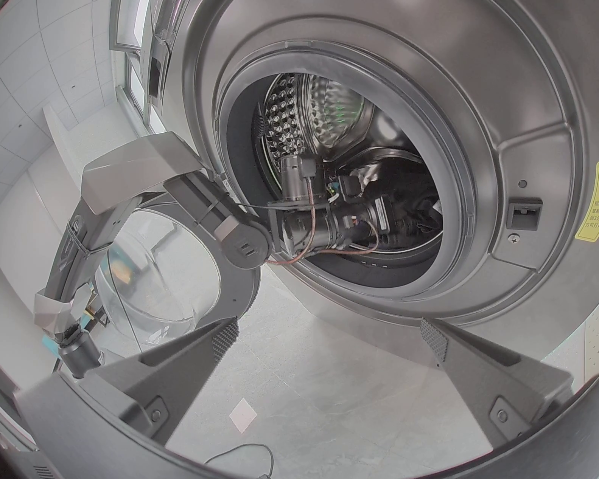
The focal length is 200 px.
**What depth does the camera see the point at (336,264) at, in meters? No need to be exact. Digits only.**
0.34

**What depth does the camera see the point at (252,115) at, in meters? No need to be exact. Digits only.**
0.23

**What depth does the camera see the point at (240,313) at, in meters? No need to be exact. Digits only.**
0.46

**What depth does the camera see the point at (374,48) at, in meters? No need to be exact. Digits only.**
0.07

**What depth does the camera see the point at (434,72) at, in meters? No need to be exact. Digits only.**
0.06

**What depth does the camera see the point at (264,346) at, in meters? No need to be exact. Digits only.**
0.68

